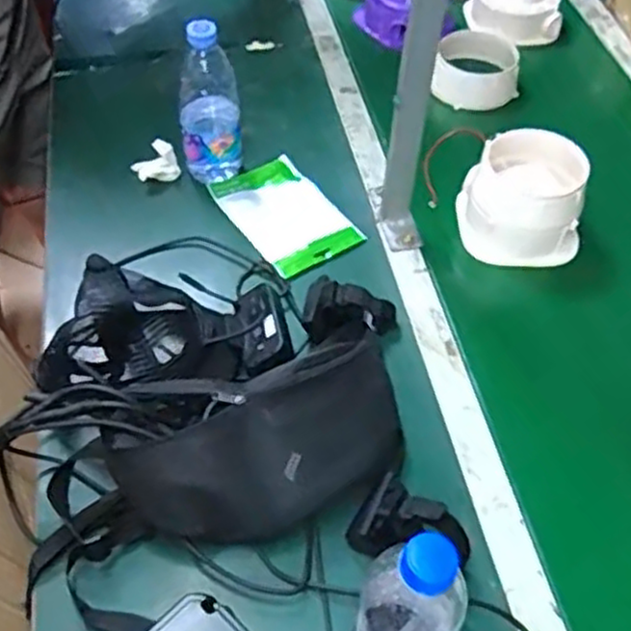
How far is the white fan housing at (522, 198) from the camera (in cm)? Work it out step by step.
Endpoints: (522, 128), (522, 268)
Real size ≈ 16.3 cm
Size in pixels = 268 - 128 = 140 px
Focal length ≈ 730 px
Depth = focal length · real size / size in pixels = 730 · 16.3 / 140 = 85.0 cm
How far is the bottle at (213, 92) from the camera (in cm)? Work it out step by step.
Endpoints: (204, 18), (213, 183)
Real size ≈ 19.7 cm
Size in pixels = √((213 - 204)² + (183 - 18)²) = 165 px
Depth = focal length · real size / size in pixels = 730 · 19.7 / 165 = 87.2 cm
